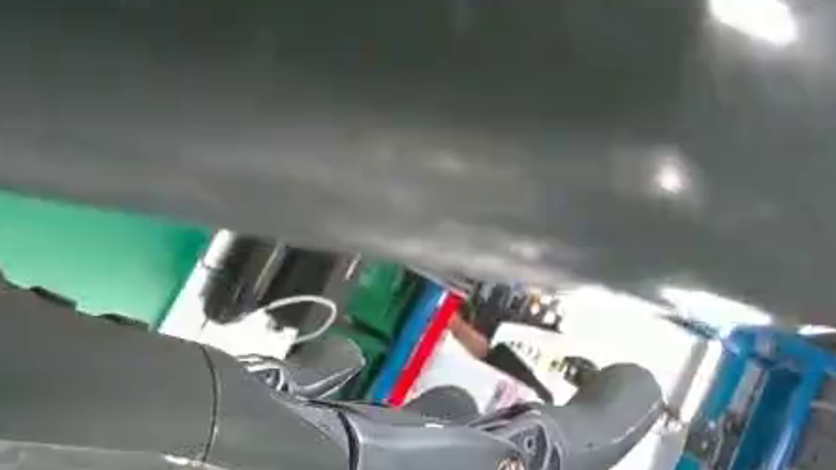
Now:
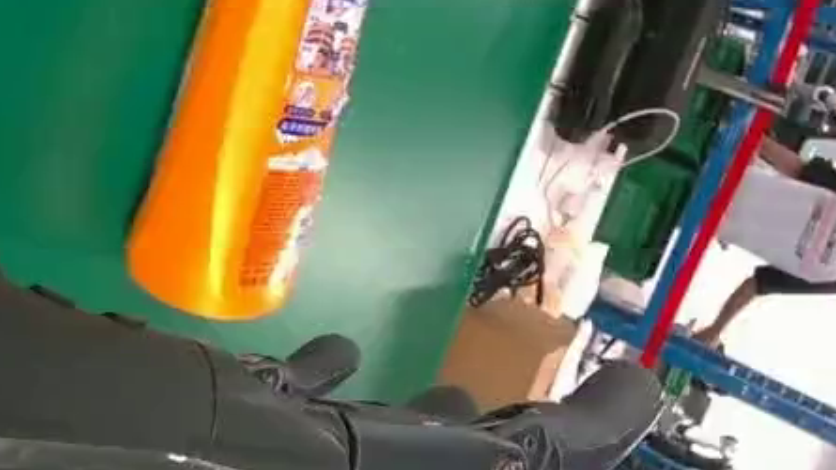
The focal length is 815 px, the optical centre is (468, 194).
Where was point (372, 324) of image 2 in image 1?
out of view
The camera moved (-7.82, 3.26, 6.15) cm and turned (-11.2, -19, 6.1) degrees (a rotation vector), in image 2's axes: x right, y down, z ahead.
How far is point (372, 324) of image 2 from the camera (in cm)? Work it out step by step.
In image 1: out of view, so can't triangulate
Estimated depth ≈ 67.0 cm
